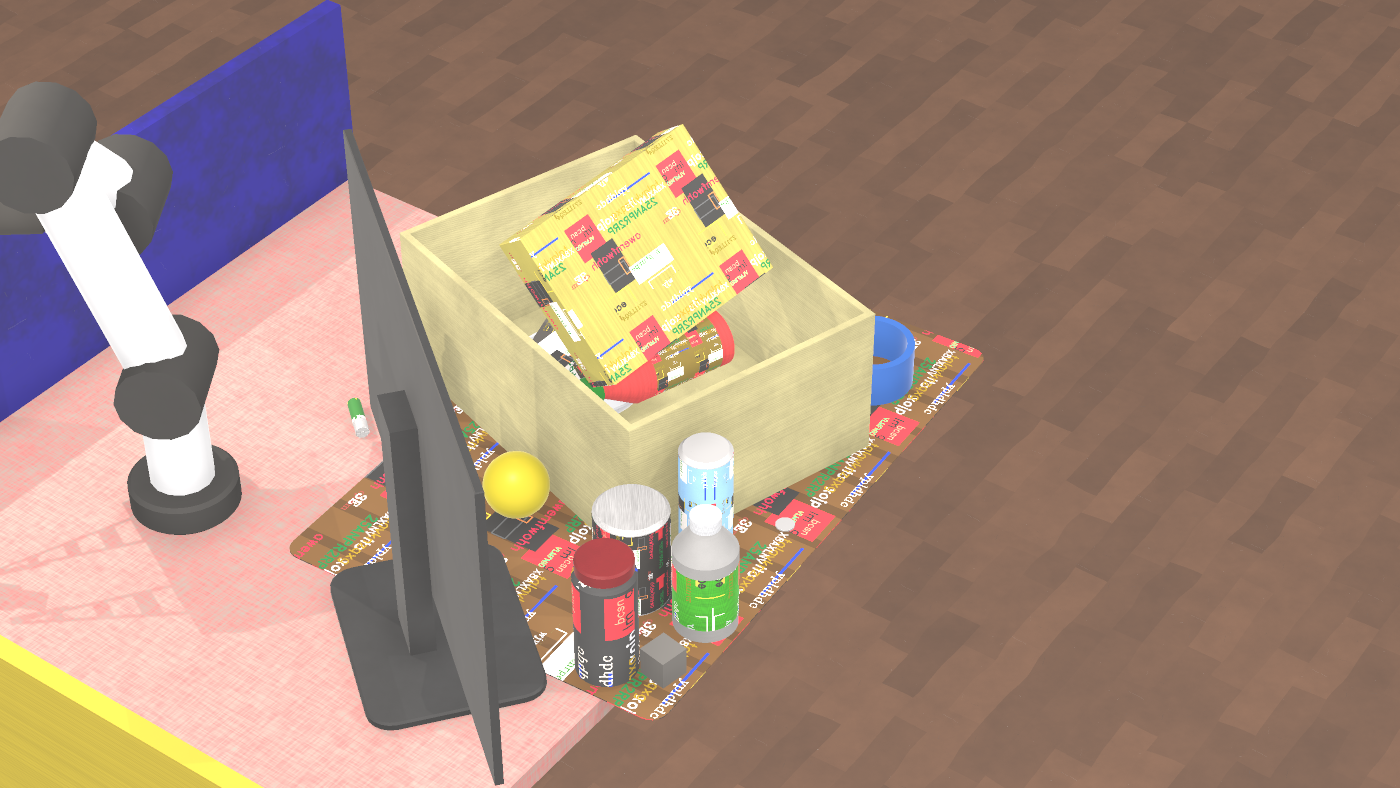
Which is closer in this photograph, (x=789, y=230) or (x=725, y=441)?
(x=725, y=441)

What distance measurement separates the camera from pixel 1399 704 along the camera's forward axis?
3.342 metres

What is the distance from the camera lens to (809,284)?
272.9 centimetres

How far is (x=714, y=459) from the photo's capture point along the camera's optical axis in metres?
2.548

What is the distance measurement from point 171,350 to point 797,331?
0.641 m

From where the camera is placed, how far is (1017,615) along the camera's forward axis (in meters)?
3.466

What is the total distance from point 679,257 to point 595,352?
13.2cm

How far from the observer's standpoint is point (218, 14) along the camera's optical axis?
15.157 feet

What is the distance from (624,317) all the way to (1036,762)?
0.937 meters

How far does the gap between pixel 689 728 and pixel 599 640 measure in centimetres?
87.8

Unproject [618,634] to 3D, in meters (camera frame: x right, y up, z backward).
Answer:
(-0.074, -0.218, -2.455)

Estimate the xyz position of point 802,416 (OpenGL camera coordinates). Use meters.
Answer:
(0.101, -0.022, -2.677)

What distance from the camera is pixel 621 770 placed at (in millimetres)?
3257

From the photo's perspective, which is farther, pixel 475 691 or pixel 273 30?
pixel 273 30

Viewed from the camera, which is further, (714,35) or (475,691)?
(714,35)

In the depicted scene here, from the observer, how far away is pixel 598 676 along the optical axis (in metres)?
2.487

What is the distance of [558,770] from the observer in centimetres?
325.7
